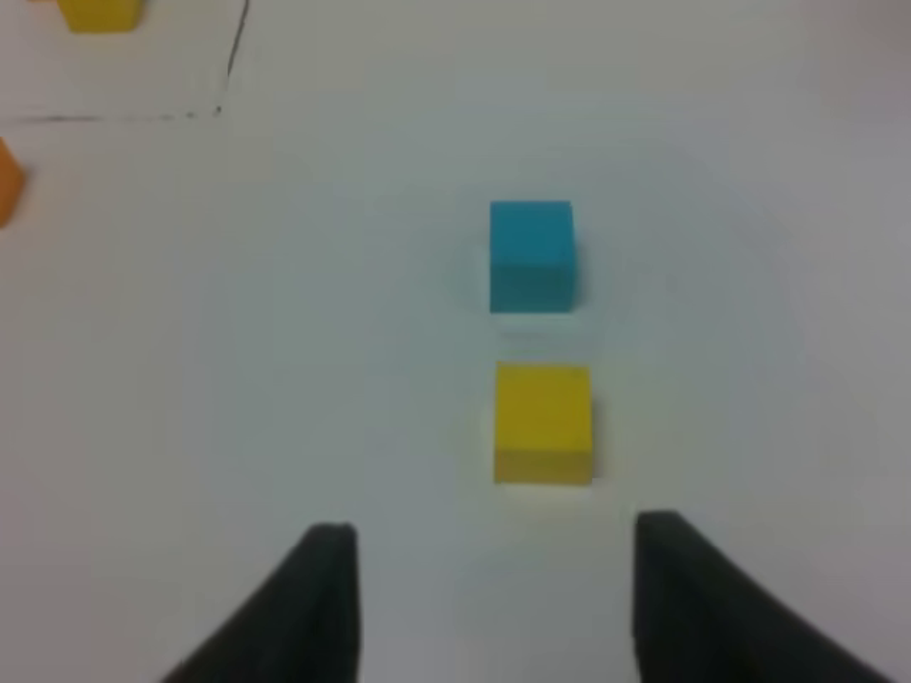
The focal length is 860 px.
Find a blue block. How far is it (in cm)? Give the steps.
Position in the image: (533, 242)
Endpoints: (533, 202), (533, 312)
Apparent size = 312 - 202 = 110 px
Real size ~ 5.2 cm
Distance from the camera = focal length * real size / apparent size = 860 * 5.2 / 110 = 40.7 cm
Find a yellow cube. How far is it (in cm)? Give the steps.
Position in the image: (543, 441)
Endpoints: (543, 482), (546, 365)
Apparent size = sqrt((546 - 543)**2 + (482 - 365)**2) = 117 px
Real size ~ 4.8 cm
Distance from the camera = focal length * real size / apparent size = 860 * 4.8 / 117 = 35.3 cm
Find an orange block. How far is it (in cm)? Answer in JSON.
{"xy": [10, 174], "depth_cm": 46.4}
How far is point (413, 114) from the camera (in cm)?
49.7
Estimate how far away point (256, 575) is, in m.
0.346
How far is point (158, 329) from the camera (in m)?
0.415
